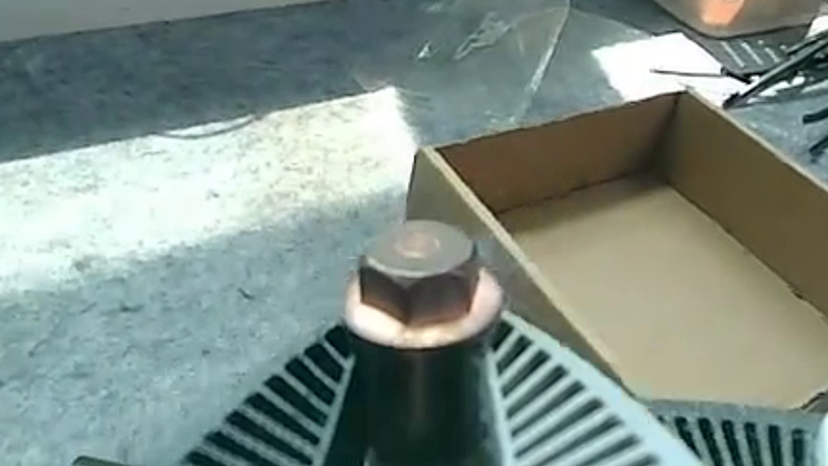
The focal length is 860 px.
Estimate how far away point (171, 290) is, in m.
0.33
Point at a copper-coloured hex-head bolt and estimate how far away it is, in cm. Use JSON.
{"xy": [422, 290], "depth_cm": 10.3}
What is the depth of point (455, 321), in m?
0.11
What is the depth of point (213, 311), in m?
0.32
